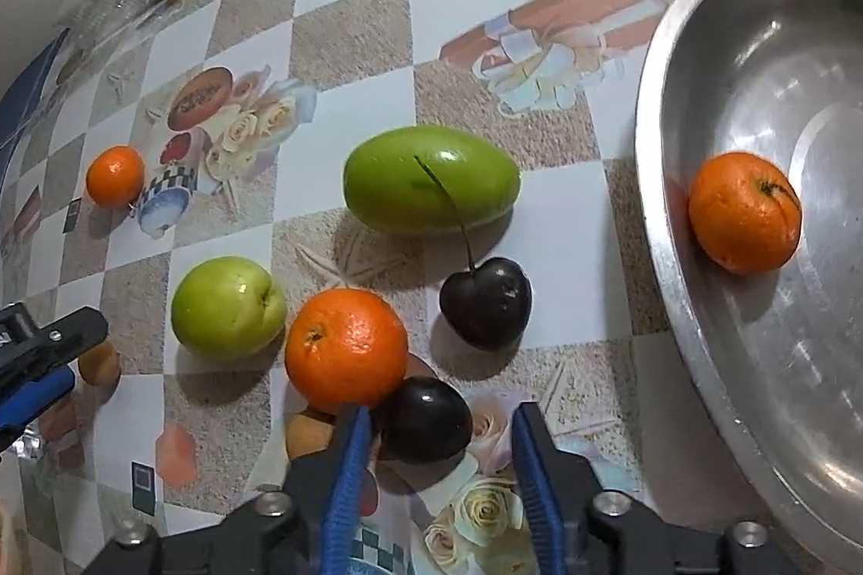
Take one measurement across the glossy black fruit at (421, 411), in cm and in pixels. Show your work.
True span ≈ 2.6 cm
Opposite edges: (414, 377), (432, 461)
Span in pixels = √((432 − 414)² + (461 − 377)²) = 86 px
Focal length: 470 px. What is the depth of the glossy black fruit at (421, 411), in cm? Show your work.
Distance = focal length × true span / span in pixels = 470 × 2.6 / 86 = 14.2 cm
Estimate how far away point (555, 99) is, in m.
0.159
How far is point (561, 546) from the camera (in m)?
0.069
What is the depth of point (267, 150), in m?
0.198
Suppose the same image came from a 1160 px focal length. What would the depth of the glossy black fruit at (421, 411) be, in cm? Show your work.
Distance = focal length × true span / span in pixels = 1160 × 2.6 / 86 = 35.1 cm
